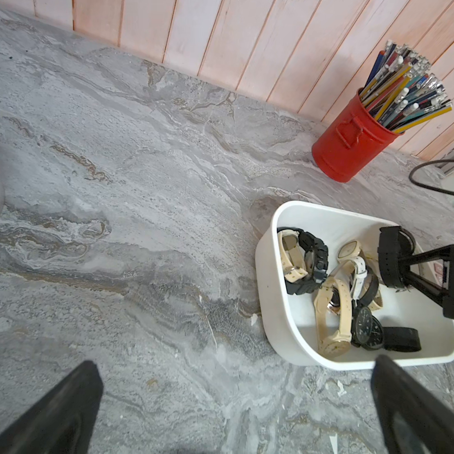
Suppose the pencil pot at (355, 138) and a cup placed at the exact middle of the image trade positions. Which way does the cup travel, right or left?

right

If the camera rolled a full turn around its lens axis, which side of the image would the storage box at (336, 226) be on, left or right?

right

